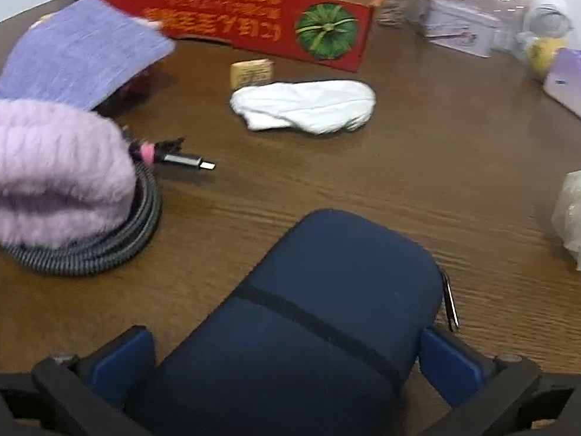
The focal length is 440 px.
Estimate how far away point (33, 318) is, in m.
0.158
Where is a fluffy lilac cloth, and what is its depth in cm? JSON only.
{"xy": [27, 173], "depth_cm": 14.8}
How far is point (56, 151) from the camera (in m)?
0.154
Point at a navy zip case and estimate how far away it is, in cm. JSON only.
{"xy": [310, 317], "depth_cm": 13.1}
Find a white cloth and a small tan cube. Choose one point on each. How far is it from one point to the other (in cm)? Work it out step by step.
White cloth: at (304, 106), depth ≈ 30.1 cm
Small tan cube: at (251, 72), depth ≈ 33.1 cm
Difference in the image plane ≈ 5.5 cm
Depth difference = 33.1 − 30.1 = 3.0 cm
Distance = √(difference in the image plane² + depth difference²) = √(5.5² + 3.0²) = 6.3 cm
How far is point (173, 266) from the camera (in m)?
0.191
